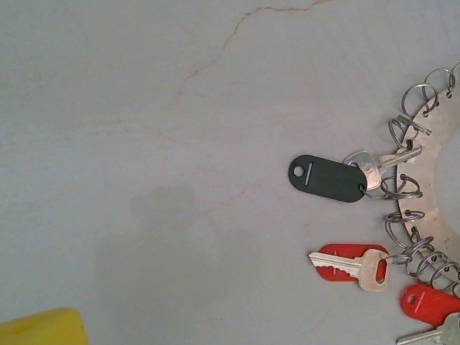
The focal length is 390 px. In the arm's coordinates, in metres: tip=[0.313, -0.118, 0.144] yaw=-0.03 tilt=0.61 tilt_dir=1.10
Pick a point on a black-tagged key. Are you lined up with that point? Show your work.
Black-tagged key: at (328, 179)
Spot straight below the gripper: (214, 267)
Offset right in the picture: about 0.067 m
Offset up in the picture: about 0.048 m
Picture right, in the arm's axes = (cos(yaw), sin(yaw)) = (cos(-0.03), sin(-0.03)) = (1.000, -0.030)
Picture up, in the arm's axes = (-sin(yaw), cos(yaw)) = (0.030, 1.000)
Move = offset right * picture right + offset up * picture up = 0.067 * (1.000, -0.030) + 0.048 * (0.030, 1.000) = (0.068, 0.046) m
New position = tip + move = (0.313, -0.118) + (0.068, 0.046) = (0.381, -0.072) m
Length of the move = sqrt(0.068^2 + 0.046^2) = 0.082 m
Lined up (within 0.02 m)? 0.082 >= 0.02, so no
